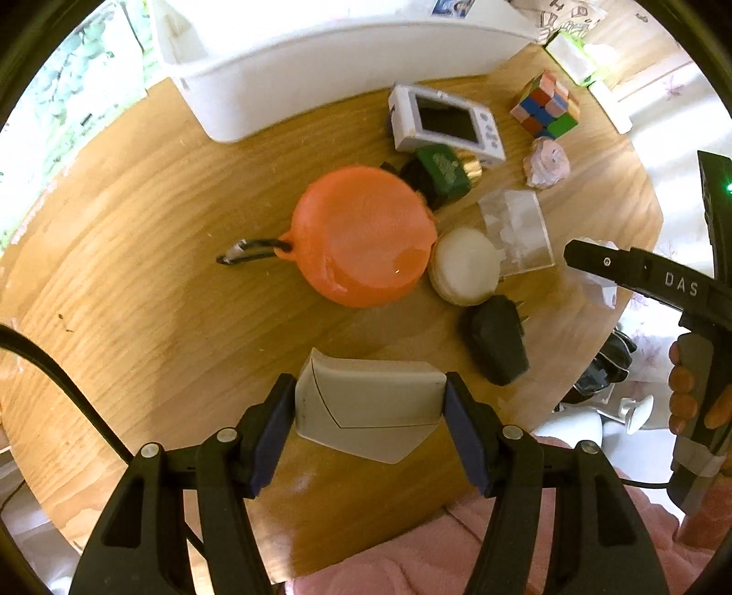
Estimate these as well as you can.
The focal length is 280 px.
Query: which of the spot at pixel (584,226) and the spot at pixel (426,351) does the camera see from farther away
Result: The spot at pixel (584,226).
Query: which of the spot at pixel (467,522) and the spot at pixel (165,453) does the camera see from farther away
Result: The spot at pixel (467,522).
Query: What is the direct line distance between the spot at pixel (467,522) and the spot at pixel (584,226)? No need to be exact.
Result: 0.30 meters.
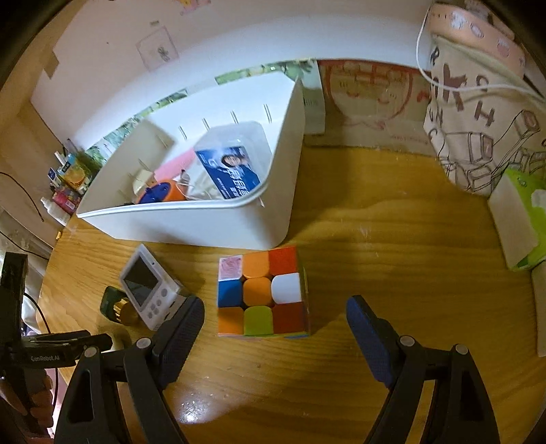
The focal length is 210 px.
Query: which of the spot at pixel (406,379) and the spot at pixel (114,176) does the camera see from farther away
Result: The spot at pixel (114,176).
Query: which of the spot at pixel (195,249) and the spot at pixel (337,127) does the camera see from farther away
Result: The spot at pixel (337,127).
Query: What is the direct line distance between the spot at pixel (195,249) and the spot at pixel (347,122)? No need to be exact.
Result: 0.27 meters.
